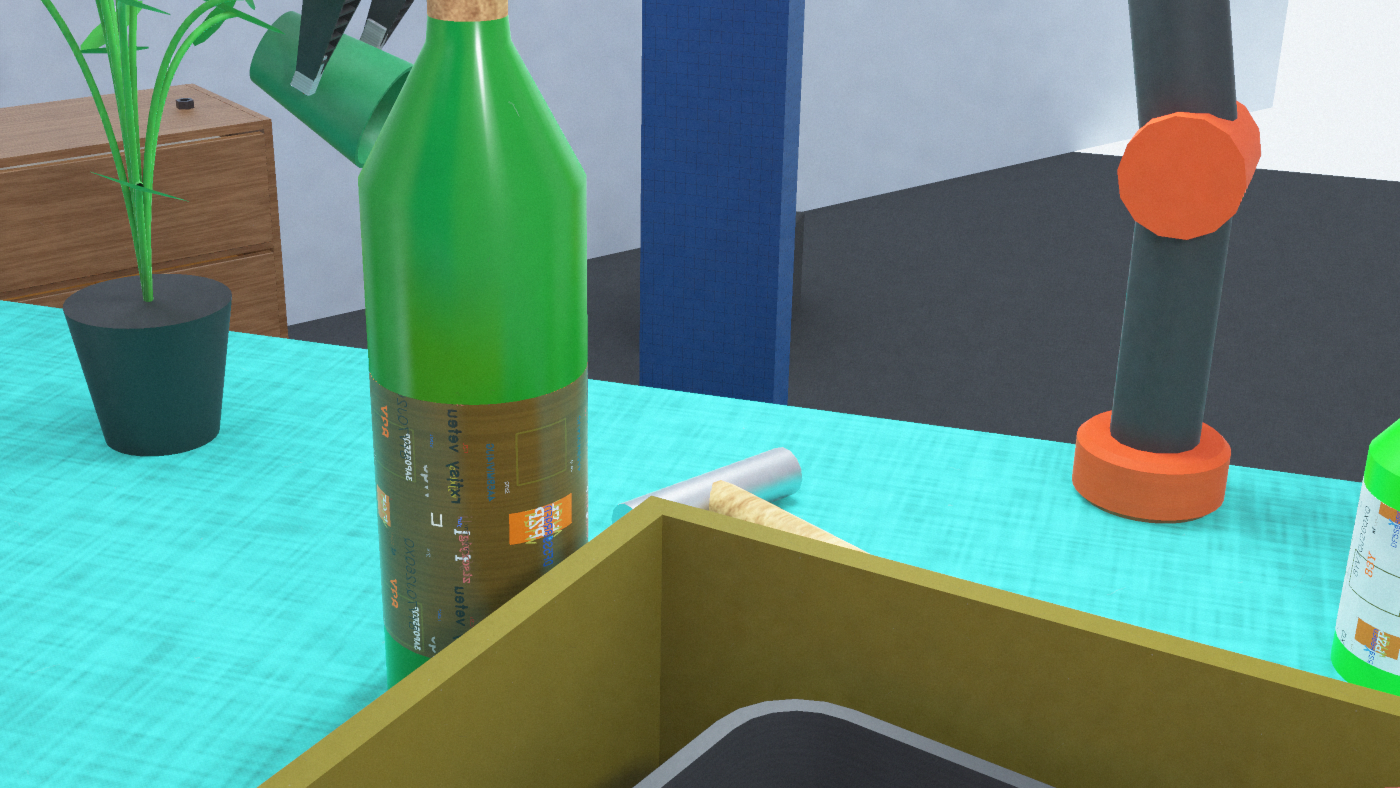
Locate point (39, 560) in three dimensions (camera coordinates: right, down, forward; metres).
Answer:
(-0.329, 0.083, 0.859)

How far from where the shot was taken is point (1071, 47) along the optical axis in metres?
4.929

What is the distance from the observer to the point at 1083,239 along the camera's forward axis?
14.085 ft

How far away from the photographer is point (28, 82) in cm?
313.3

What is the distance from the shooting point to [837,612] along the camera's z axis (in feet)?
2.066

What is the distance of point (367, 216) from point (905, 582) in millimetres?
243

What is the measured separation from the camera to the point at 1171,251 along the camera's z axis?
2.885ft

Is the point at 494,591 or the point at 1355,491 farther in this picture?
the point at 1355,491

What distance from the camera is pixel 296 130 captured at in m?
3.496

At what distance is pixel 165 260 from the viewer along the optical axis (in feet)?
6.806

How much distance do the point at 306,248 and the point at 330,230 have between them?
6.4 centimetres

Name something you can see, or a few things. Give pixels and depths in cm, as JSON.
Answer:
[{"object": "bottle", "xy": [472, 335], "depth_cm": 64.8}]

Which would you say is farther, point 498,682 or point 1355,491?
point 1355,491

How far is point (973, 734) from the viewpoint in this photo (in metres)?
0.618

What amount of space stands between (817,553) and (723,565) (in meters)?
0.040

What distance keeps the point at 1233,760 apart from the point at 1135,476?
0.353 metres

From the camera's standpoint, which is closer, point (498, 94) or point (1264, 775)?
point (1264, 775)

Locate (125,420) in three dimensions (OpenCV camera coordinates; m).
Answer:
(-0.320, 0.015, 0.962)
